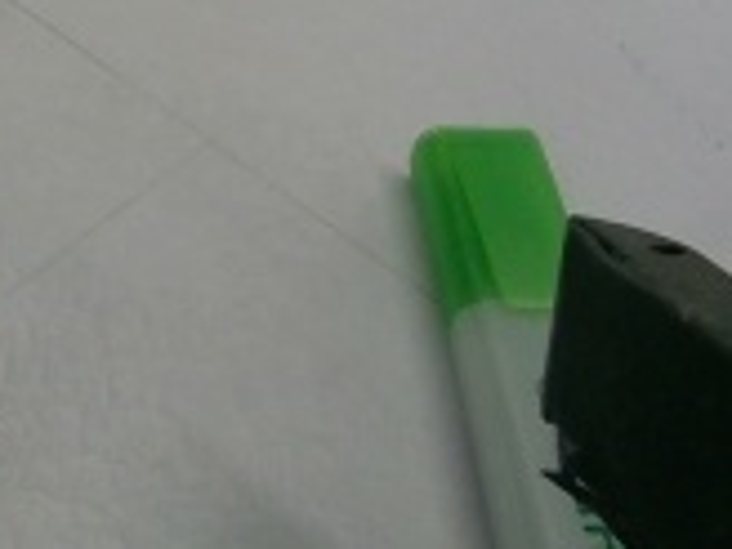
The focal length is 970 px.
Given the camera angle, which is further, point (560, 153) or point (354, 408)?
point (560, 153)

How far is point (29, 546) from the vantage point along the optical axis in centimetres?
13.7

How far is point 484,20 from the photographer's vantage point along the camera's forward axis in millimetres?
227

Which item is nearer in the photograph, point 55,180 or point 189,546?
point 189,546

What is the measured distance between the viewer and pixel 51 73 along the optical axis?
19.4cm

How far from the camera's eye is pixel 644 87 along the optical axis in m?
0.222

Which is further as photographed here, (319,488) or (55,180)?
(55,180)

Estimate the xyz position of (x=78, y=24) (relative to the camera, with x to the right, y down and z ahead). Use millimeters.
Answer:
(-63, -55, 204)

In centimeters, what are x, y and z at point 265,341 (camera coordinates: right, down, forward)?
(-1.7, 1.1, 16.6)

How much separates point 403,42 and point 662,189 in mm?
61

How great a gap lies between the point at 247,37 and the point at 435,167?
0.191 ft

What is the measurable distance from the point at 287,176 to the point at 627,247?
10.2 centimetres

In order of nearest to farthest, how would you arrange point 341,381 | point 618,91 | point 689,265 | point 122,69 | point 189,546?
point 689,265 → point 189,546 → point 341,381 → point 122,69 → point 618,91

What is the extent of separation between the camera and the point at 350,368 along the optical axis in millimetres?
166

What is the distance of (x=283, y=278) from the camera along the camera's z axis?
0.174 metres

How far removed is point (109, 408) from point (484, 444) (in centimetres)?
5.8

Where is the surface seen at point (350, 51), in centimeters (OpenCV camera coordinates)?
(-0.4, -4.9, 21.3)

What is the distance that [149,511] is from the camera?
14.4cm

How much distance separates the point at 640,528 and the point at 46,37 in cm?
16.0

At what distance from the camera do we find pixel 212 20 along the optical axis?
21.2cm

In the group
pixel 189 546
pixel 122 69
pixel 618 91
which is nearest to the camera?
pixel 189 546

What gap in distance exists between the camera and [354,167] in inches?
7.60

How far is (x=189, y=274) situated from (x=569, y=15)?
11.5 cm
